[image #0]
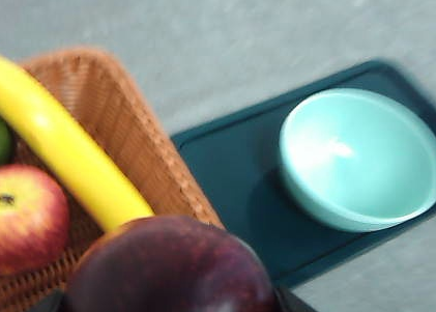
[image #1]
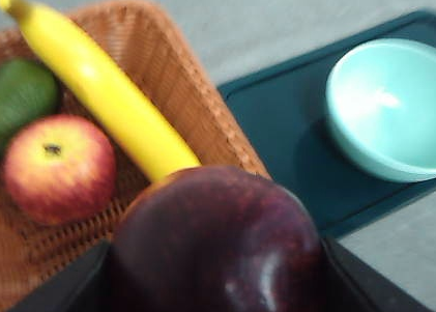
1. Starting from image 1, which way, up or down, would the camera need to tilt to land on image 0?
up
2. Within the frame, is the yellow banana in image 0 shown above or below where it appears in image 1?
below
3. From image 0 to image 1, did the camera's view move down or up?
down
